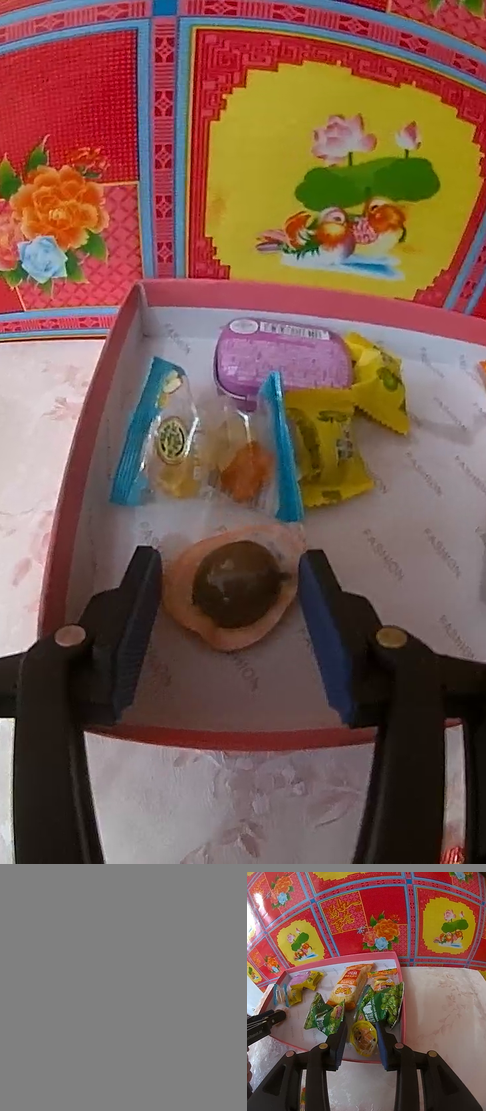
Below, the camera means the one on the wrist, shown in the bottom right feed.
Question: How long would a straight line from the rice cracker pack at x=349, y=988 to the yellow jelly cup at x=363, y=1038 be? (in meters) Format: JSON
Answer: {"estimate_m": 0.08}

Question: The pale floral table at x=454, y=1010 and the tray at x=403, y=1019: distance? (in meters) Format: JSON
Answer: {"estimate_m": 0.09}

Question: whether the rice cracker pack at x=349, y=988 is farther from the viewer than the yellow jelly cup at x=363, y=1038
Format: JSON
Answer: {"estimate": true}

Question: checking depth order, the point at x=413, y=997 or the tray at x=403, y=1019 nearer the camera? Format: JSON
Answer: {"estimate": "tray at x=403, y=1019"}

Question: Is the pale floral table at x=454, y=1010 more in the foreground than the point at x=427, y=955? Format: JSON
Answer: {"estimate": true}

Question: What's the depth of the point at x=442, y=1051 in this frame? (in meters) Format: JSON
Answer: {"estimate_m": 0.10}

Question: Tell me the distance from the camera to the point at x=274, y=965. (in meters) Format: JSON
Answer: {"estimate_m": 0.23}

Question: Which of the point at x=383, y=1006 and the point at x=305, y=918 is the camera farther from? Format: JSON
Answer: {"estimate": "point at x=305, y=918"}

